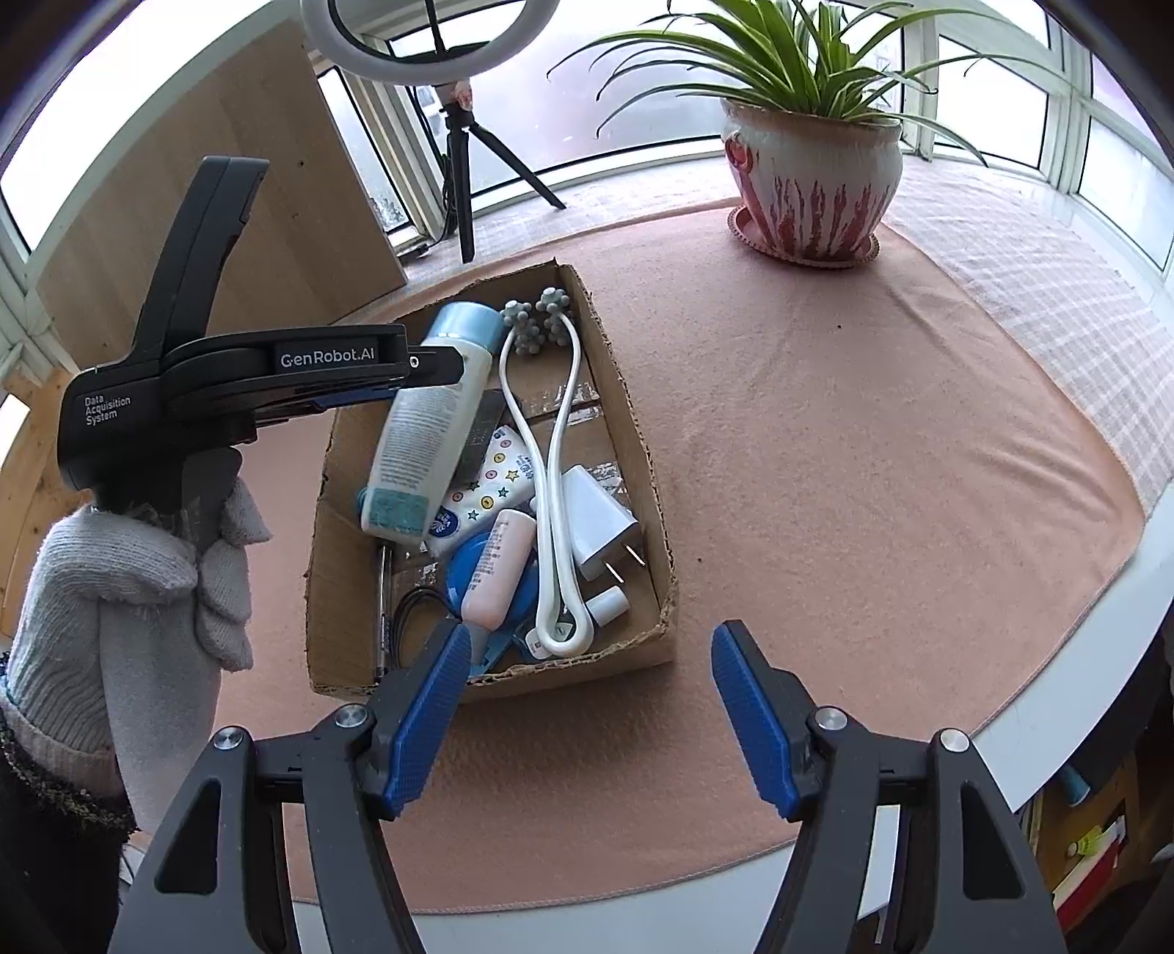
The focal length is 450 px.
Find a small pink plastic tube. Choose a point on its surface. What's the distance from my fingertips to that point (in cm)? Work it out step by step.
Where the fingertips would meet: pixel (591, 633), depth ~ 12.9 cm
Small pink plastic tube: pixel (486, 601), depth ~ 18.5 cm
Ahead = object depth - fingertip depth = 18.5 - 12.9 = 5.6 cm
Right of the fingertips ~ -4.4 cm
Down from the fingertips ~ 0.3 cm
Straight-line distance = sqrt(ahead**2 + right**2 + down**2) = sqrt(5.6**2 + (-4.4)**2 + 0.3**2) = 7.1 cm
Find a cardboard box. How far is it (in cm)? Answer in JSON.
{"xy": [601, 439], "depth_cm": 26.9}
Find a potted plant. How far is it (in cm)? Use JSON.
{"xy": [821, 150], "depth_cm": 21.2}
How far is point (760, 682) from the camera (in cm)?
8.4
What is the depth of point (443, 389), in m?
0.226
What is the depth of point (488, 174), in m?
0.494
